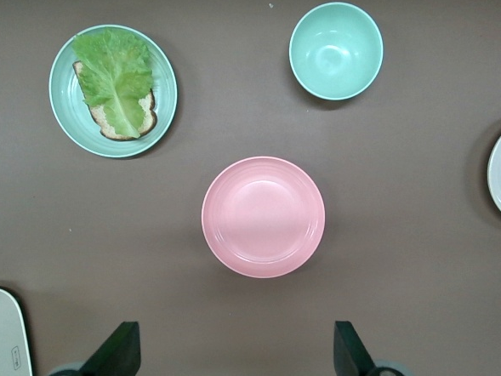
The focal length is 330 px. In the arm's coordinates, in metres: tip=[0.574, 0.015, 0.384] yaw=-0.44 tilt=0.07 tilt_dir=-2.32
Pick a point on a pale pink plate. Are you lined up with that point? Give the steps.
Pale pink plate: at (263, 217)
Going straight down, the gripper lands at: (257, 206)
Offset right in the image ≈ 0.009 m
Offset up in the image ≈ -0.019 m
Image right, in the arm's axes = (cos(yaw), sin(yaw)) = (cos(-0.44), sin(-0.44)) = (0.905, -0.426)
Image up, in the arm's axes = (-sin(yaw), cos(yaw)) = (0.426, 0.905)
Move = offset right × image right + offset up × image up = 0.009 × (0.905, -0.426) + (-0.019) × (0.426, 0.905) = (0.000, -0.021) m
Target = tip + move = (0.574, 0.015) + (0.000, -0.021) = (0.574, -0.006) m
Length of the move = √(0.000² + (-0.021)²) = 0.021 m
Lined up (within 0.02 m)? 0.021 ≥ 0.02, so no
